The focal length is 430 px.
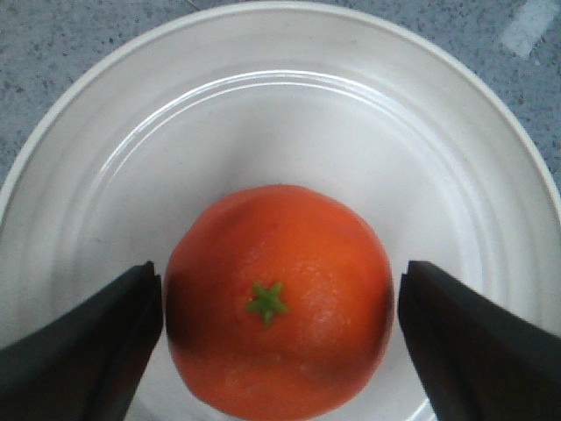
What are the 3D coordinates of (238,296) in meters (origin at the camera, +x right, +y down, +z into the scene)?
(-0.010, 0.024, 0.100)

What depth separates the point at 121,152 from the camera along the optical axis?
0.535ft

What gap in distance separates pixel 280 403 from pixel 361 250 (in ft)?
0.134

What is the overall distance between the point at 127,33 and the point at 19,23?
43 millimetres

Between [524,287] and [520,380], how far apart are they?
0.360 ft

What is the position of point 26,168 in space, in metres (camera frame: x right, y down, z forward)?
(-0.082, -0.007, 0.139)

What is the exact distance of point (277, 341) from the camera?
0.318ft

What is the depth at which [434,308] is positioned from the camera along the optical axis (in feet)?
0.312

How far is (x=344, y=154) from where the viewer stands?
177 mm

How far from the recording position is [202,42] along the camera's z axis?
0.513ft

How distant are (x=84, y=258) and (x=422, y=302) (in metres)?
0.119

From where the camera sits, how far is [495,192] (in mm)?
168

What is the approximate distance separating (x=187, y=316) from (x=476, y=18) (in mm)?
180

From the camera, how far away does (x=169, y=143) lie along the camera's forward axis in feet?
0.556

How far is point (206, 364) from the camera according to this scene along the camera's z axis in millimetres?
102

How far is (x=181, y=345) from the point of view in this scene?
0.107 meters

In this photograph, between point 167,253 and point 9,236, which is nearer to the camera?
point 9,236

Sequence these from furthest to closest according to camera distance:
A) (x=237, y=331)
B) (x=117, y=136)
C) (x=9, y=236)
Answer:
1. (x=117, y=136)
2. (x=9, y=236)
3. (x=237, y=331)

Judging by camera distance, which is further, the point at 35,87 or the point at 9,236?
the point at 35,87

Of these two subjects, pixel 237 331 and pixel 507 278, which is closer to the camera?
pixel 237 331

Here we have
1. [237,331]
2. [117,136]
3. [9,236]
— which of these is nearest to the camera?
[237,331]

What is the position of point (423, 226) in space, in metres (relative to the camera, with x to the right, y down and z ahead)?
(0.057, 0.014, 0.173)

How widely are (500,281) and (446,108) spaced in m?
0.070
